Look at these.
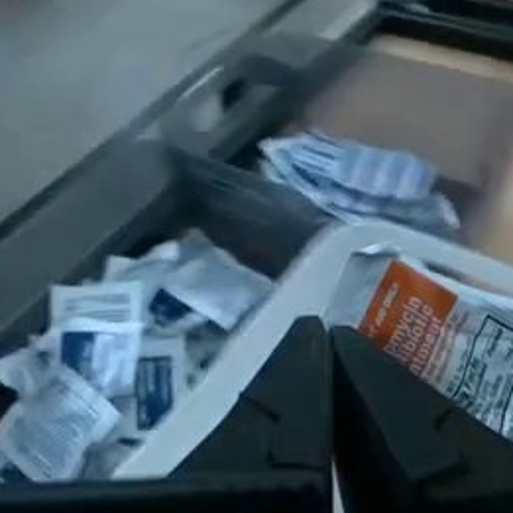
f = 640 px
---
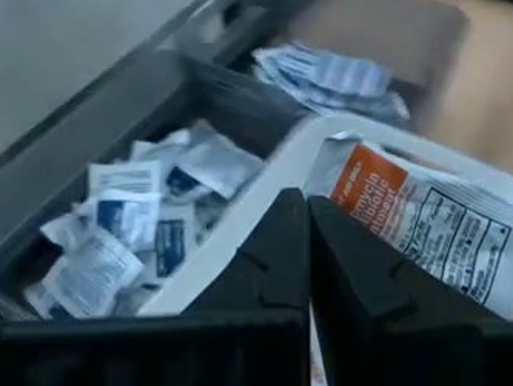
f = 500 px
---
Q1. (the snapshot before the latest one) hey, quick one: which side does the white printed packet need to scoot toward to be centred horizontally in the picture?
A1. right

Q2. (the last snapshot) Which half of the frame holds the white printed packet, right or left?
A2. left

